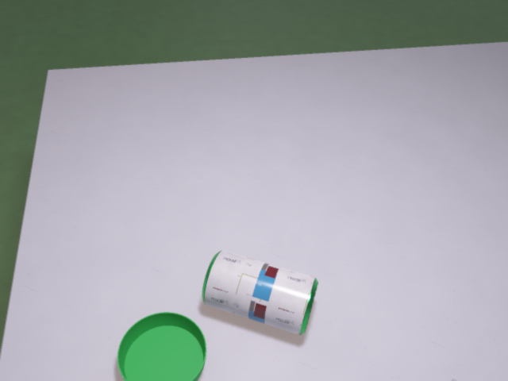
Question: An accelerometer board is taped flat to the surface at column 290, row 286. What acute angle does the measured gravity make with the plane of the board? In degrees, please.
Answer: 83°.

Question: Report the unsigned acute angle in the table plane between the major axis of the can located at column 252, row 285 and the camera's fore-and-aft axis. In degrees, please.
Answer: 75°.

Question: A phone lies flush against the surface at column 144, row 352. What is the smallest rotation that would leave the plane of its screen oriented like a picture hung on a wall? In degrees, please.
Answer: 90°.

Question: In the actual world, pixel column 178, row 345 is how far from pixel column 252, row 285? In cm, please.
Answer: 10.8 cm.

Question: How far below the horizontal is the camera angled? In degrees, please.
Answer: 45°.

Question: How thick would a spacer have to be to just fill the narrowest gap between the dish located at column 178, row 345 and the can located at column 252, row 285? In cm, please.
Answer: 2.4 cm.

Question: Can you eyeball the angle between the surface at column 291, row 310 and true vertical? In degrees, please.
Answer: 40°.

